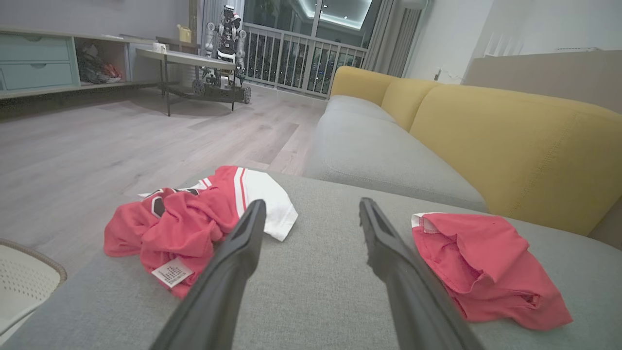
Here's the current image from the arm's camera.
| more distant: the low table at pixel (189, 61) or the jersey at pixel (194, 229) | low table |
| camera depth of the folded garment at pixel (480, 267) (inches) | 10.3 |
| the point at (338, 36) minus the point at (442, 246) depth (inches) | 127.4 |
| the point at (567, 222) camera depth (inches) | 25.4 |
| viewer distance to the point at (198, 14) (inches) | 113.3 |
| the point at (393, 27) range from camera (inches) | 126.0 |
